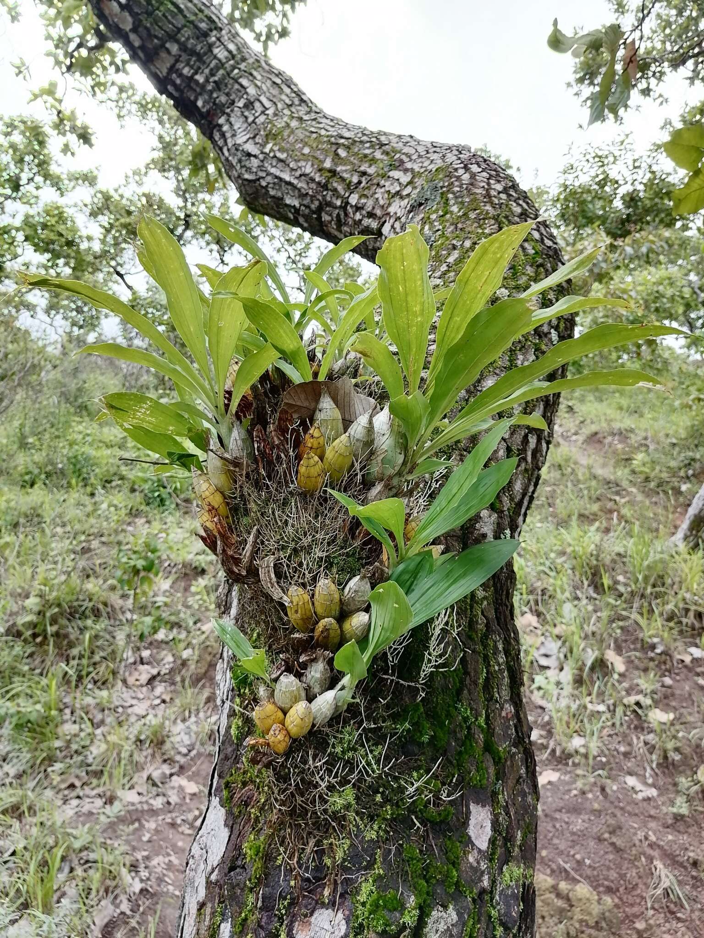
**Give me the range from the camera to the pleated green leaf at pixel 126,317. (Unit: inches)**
approx. 19.8 in

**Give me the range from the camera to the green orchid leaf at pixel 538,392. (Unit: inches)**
approx. 20.3 in

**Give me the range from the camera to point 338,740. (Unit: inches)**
approx. 19.6 in

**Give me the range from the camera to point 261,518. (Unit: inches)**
approx. 22.1 in

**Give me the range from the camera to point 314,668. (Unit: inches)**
approx. 19.8 in

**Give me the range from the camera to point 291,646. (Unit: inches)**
approx. 21.0 in

